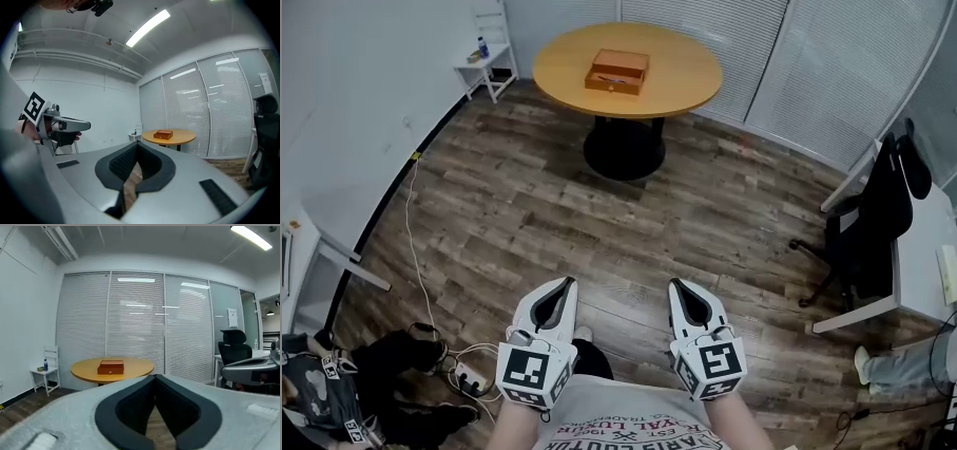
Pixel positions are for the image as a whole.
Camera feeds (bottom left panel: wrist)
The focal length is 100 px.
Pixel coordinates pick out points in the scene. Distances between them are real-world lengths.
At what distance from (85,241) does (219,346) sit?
3.588 metres

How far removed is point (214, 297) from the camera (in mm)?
1964

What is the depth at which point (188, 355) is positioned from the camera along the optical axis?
199.5cm

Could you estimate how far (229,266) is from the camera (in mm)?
1924

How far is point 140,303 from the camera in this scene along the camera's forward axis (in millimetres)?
1947

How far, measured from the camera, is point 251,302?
2.129 metres

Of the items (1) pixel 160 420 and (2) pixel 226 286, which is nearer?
(1) pixel 160 420

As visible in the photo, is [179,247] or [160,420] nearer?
[160,420]

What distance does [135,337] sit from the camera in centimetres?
196.6

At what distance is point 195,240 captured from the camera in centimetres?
182.6

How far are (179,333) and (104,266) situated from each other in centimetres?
214.2

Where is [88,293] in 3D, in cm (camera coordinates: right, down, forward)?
(-107.7, -86.8, 193.5)

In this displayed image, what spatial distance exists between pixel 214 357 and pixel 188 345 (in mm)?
729

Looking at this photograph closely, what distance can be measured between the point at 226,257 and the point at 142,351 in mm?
3134

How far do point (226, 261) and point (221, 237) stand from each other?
75.5 cm

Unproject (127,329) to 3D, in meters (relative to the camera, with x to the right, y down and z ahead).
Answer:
(-0.234, -0.159, 1.958)

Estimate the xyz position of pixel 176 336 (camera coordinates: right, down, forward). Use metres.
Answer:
(0.721, -0.025, 1.978)

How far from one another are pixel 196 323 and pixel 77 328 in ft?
7.950

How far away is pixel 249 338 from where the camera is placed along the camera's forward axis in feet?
7.055

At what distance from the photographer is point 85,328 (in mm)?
1953
